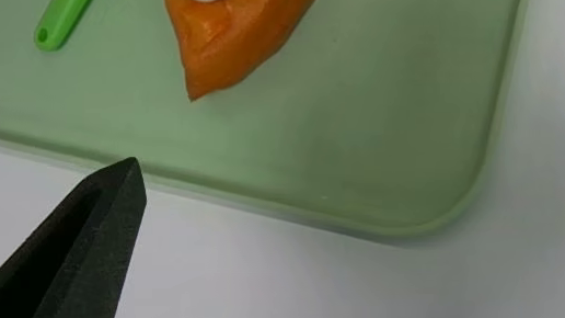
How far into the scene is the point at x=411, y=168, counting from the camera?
26.8 cm
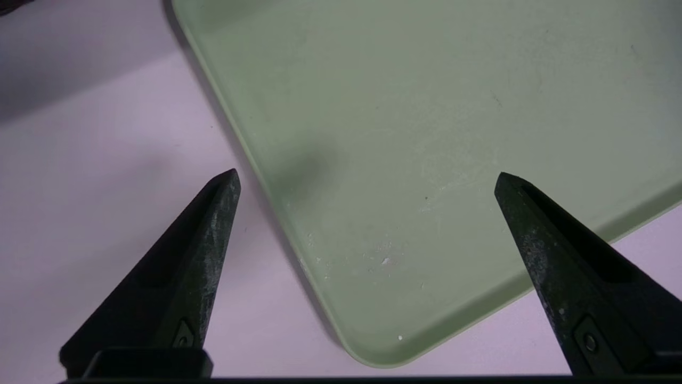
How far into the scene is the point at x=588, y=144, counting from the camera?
24.0 cm
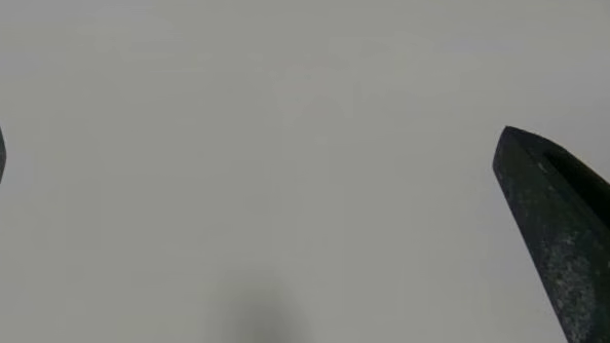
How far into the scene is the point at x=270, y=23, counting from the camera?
30.5 cm
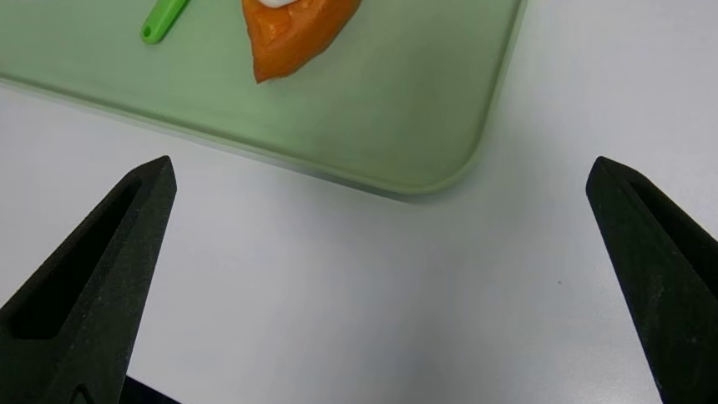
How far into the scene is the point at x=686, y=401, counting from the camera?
8.2 cm
